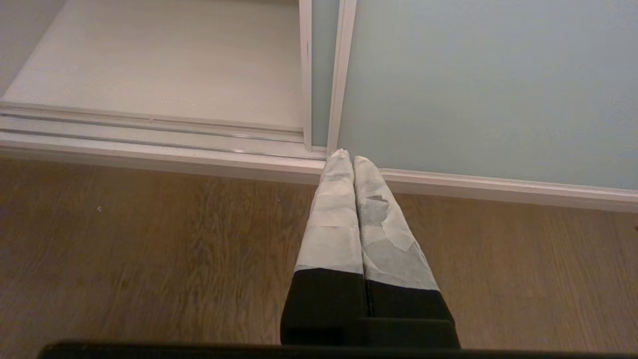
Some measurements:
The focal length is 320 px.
distance camera to pixel <453, 105>: 52.7 centimetres
distance camera to the pale grey-green sliding wardrobe door located at <488, 85>: 48.2 centimetres
distance camera to pixel <116, 212>: 74.8 centimetres
distance camera to pixel <42, 163>: 79.1 centimetres
distance camera to pixel <255, 102>: 79.9 centimetres
distance camera to pixel <590, 174>: 70.7 centimetres
camera-to-pixel <35, 56> distance: 83.1 centimetres
